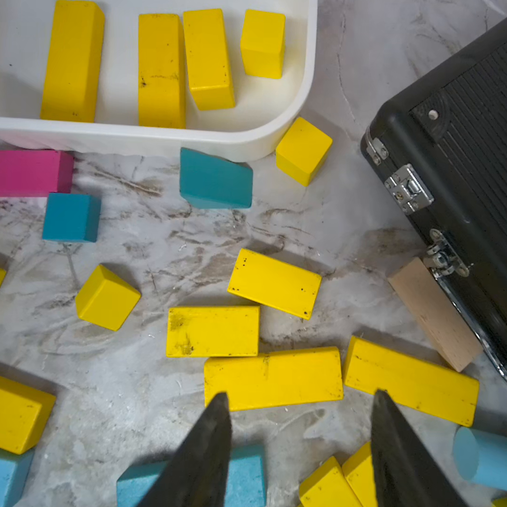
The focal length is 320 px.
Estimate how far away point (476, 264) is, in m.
0.195
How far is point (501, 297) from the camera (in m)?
0.192
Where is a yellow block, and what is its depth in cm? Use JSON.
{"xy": [77, 36], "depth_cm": 23.0}
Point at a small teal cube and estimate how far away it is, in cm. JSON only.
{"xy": [73, 211], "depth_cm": 21.8}
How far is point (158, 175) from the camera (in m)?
0.240
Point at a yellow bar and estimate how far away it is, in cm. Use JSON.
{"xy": [423, 386], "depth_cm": 21.6}
